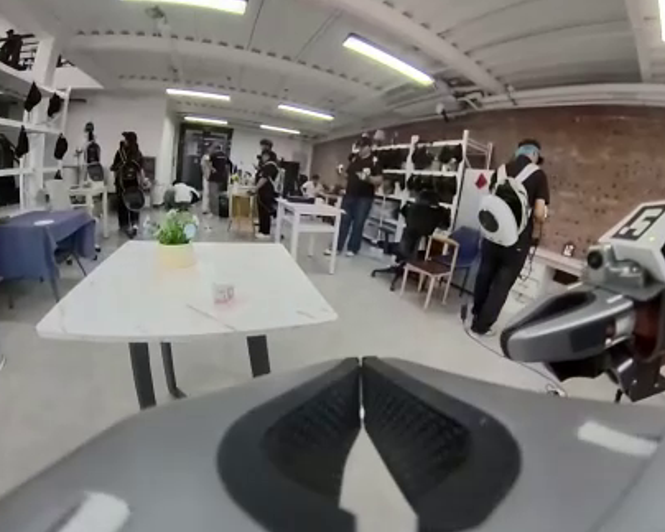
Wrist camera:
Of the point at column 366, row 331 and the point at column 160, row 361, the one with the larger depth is the point at column 366, row 331.
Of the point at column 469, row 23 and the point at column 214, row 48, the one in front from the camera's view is the point at column 469, row 23.
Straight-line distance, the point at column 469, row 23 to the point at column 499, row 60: 2.5ft.
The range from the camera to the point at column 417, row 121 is 13.2ft.
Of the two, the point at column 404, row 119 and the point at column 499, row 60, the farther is the point at column 404, row 119.
